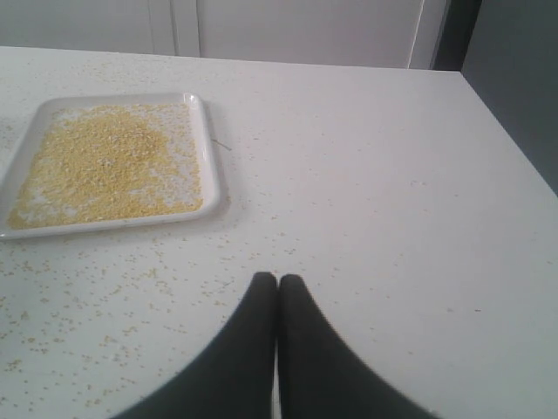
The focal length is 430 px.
Operator: Estimate depth: the point at (448,30).
A) 307 mm
B) 1696 mm
C) 959 mm
D) 542 mm
Robot: C)
Operator: Estimate depth: the point at (552,277).
A) 345 mm
B) 757 mm
Robot: A)
Operator: Estimate depth: the point at (400,332).
A) 300 mm
B) 830 mm
C) 1380 mm
D) 499 mm
Robot: A)
Operator: Estimate depth: the point at (489,126).
A) 136 mm
B) 544 mm
C) 272 mm
Robot: B)
Operator: Estimate depth: the point at (334,25).
A) 974 mm
B) 1634 mm
Robot: A)
